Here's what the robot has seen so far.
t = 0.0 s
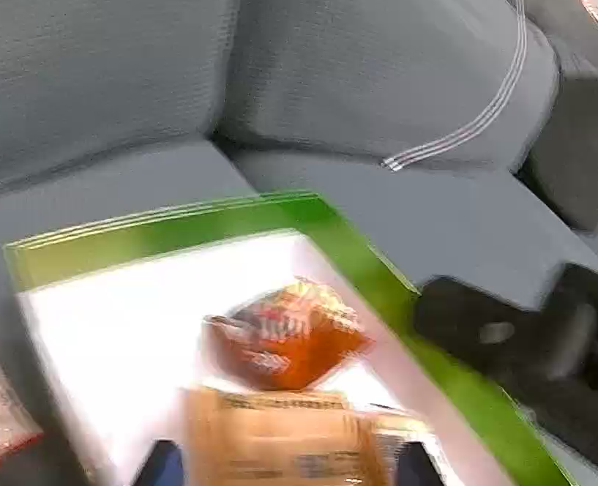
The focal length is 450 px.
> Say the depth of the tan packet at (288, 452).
0.200 m
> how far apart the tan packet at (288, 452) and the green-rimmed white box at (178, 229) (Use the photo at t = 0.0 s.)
0.139 m
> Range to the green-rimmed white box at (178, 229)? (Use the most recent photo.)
0.256 m
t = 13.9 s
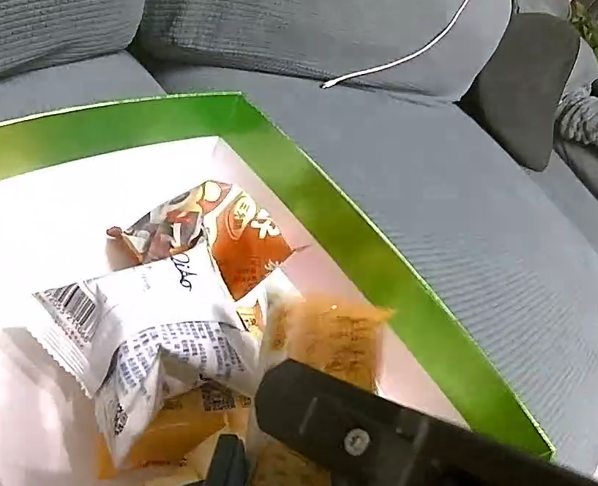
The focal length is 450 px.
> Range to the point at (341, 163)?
0.428 m
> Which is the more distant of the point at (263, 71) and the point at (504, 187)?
The point at (504, 187)
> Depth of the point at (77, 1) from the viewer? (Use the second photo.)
0.315 m
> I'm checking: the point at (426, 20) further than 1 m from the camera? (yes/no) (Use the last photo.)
No
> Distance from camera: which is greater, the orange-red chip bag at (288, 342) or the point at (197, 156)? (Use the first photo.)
The point at (197, 156)
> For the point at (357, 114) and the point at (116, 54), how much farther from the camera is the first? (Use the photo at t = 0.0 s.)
0.176 m
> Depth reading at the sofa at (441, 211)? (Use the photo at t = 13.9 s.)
0.458 m
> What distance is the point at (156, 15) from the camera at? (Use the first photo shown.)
0.346 m
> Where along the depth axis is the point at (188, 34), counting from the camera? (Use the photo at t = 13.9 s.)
0.403 m
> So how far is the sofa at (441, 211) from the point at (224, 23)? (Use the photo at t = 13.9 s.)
0.293 m
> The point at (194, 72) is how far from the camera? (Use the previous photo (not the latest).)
0.418 m
